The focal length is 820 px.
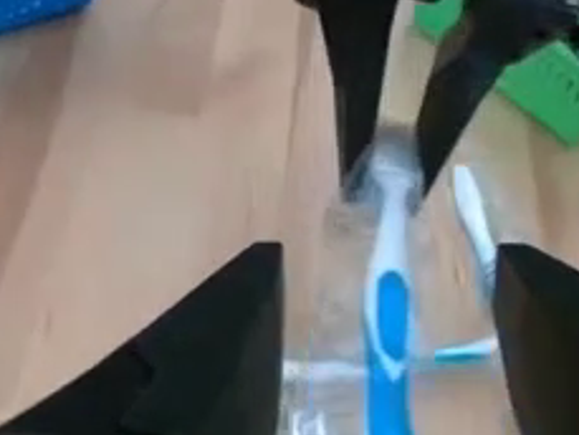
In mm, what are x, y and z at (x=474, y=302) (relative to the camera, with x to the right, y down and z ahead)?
(86, 39, 383)

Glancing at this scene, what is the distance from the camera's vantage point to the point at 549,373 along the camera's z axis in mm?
87

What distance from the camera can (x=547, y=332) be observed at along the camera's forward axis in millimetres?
86

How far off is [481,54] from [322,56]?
0.219 meters

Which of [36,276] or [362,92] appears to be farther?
[36,276]

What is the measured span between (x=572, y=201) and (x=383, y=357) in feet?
0.930

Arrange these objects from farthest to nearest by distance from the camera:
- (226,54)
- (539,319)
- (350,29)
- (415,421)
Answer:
(226,54)
(415,421)
(350,29)
(539,319)

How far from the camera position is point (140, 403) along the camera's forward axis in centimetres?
6.7

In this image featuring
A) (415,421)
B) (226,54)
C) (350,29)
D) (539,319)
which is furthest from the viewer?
(226,54)

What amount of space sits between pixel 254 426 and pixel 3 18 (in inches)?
14.65

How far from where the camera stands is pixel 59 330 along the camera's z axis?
0.335 meters

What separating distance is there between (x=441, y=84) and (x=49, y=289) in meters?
0.186

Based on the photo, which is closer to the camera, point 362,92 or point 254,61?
point 362,92

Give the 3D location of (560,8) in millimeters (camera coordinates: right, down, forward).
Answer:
(83, -64, 243)

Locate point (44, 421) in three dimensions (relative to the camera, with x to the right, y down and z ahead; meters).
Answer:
(-0.019, 0.016, 0.065)

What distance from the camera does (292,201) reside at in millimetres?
396

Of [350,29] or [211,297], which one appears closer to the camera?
[211,297]

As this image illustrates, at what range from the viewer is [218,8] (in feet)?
1.529

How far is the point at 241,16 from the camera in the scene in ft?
1.534

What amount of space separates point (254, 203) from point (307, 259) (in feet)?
0.124

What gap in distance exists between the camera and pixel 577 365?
0.080 meters

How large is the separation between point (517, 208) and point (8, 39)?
10.91 inches

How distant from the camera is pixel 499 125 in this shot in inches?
17.99
